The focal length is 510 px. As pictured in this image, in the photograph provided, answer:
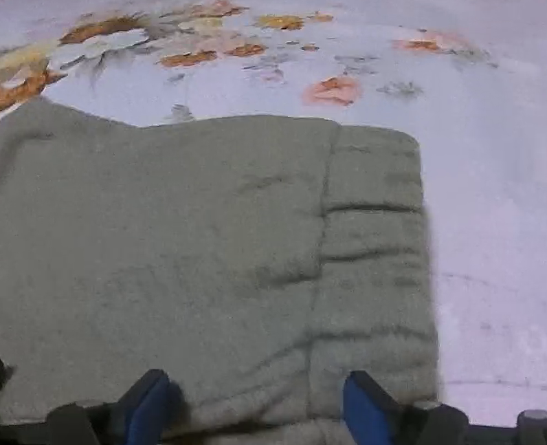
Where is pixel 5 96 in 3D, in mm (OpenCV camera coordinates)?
(-295, -145, 503)

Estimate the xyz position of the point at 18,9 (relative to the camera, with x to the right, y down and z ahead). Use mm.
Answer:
(-543, -470, 942)

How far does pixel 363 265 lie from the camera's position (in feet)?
0.64

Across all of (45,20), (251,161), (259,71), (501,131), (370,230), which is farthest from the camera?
(45,20)

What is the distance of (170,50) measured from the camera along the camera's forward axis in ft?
1.84

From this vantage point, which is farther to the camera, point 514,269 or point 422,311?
point 514,269

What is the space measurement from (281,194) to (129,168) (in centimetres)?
9.5

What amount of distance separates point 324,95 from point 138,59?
0.23 meters

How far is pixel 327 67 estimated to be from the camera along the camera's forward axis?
50.5cm

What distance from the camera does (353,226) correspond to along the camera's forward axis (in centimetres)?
20.9

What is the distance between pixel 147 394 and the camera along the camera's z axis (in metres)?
0.11

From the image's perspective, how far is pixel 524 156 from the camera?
354 millimetres

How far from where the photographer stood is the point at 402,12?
2.325ft

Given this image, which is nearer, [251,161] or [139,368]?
[139,368]

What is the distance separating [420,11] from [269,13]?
22.9 cm

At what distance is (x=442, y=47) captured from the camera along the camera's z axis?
55.2cm

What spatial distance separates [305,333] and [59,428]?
9.5 cm

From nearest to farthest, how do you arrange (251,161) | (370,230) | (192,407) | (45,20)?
1. (192,407)
2. (370,230)
3. (251,161)
4. (45,20)

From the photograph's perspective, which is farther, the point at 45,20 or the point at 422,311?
the point at 45,20

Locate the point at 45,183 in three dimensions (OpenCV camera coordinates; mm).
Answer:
(-133, -25, 279)

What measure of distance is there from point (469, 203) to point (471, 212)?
11 mm

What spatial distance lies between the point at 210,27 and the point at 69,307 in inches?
21.65

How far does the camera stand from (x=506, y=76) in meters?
0.48
